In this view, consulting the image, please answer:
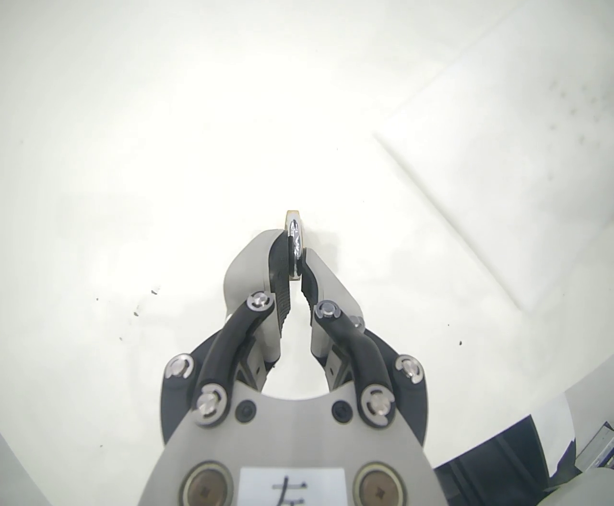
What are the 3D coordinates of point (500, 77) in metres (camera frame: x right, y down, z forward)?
(0.164, -0.145, 0.169)

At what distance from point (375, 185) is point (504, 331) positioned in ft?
0.565

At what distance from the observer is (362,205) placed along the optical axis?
176 mm

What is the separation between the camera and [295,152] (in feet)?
0.559

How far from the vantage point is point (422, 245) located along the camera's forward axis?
18.0 cm

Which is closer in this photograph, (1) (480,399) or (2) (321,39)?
(2) (321,39)

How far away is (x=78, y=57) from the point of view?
15.7 cm

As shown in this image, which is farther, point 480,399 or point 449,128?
point 480,399

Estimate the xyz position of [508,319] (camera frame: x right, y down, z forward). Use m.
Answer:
(0.183, 0.056, 0.190)

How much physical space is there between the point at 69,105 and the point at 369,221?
249 mm

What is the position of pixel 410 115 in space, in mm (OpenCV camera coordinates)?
(85, -107, 170)

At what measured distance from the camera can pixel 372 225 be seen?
0.177 m

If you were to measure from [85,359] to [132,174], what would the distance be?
158mm

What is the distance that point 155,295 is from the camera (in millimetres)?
177

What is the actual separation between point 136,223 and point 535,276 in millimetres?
333

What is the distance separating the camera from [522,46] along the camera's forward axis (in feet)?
0.548

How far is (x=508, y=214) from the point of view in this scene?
18.0 cm

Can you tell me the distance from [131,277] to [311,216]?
0.487ft

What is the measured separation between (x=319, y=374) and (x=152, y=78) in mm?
264

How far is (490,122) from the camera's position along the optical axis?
0.566 ft

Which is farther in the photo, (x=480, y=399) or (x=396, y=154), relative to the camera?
(x=480, y=399)
